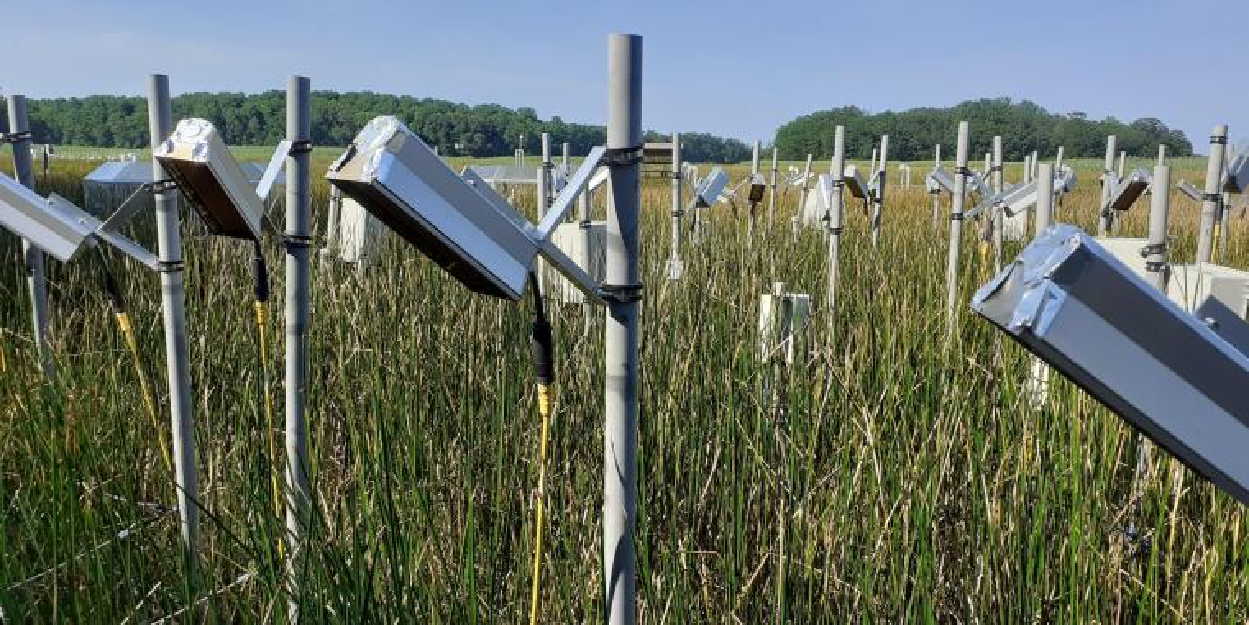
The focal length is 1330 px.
Checking: how far is the yellow cable at column 268, row 415 from the vertical metal pole at column 173, row 320 (cm)?
Answer: Approximately 29 cm.
Determine whether the spot at pixel column 624, row 337 is located at a distance greater than 100 cm from the camera.
Answer: Yes.
Would the spot at pixel column 506, row 271 be more than 250 cm from the camera in this shot?
Answer: No.
Please report the distance between the lens and the vertical metal pole at column 173, row 320. Answer in cm.
Answer: Approximately 289 cm.
